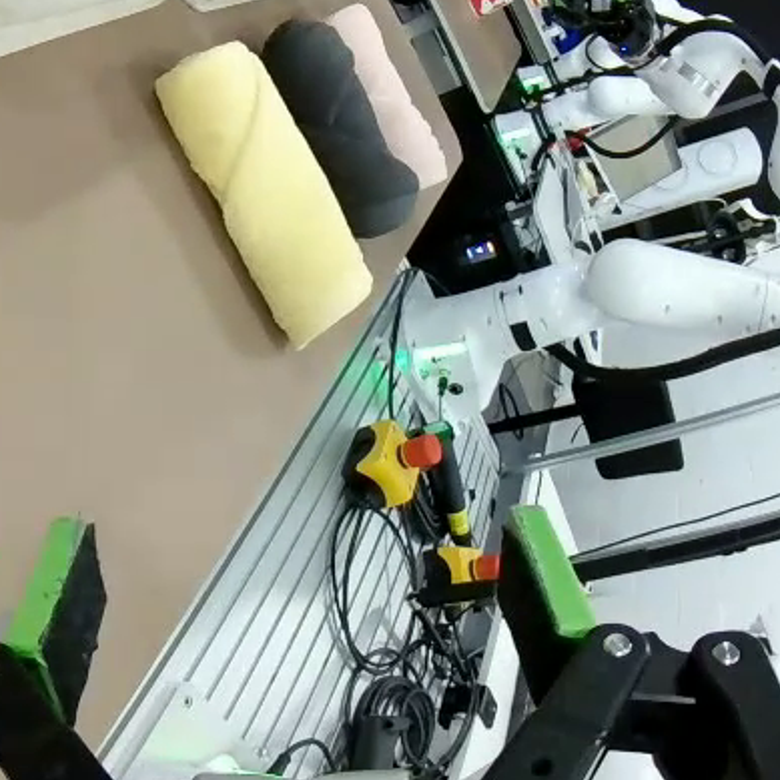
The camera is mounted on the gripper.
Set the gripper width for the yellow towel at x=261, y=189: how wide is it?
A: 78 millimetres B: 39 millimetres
A
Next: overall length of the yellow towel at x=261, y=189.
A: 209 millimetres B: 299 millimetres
A
